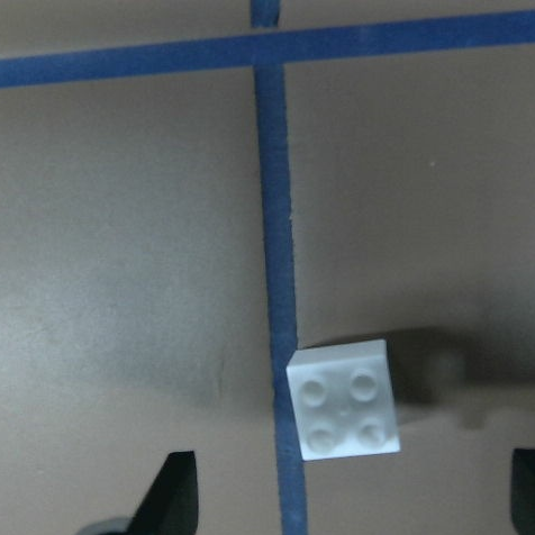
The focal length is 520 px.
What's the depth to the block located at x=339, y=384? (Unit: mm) 166 mm.
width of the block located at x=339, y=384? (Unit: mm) 32 mm.
